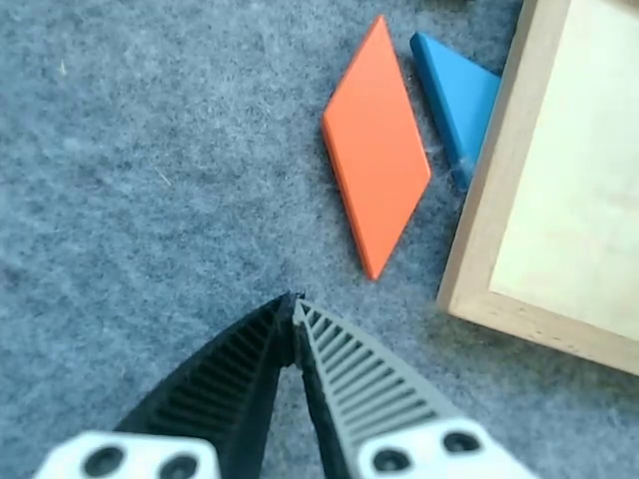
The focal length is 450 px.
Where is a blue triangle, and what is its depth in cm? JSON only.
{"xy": [457, 94], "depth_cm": 13.0}
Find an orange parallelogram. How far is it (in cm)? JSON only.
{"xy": [377, 165], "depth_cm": 12.6}
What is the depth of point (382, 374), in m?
0.092
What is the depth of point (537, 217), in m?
0.136
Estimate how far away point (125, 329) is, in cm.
12.6
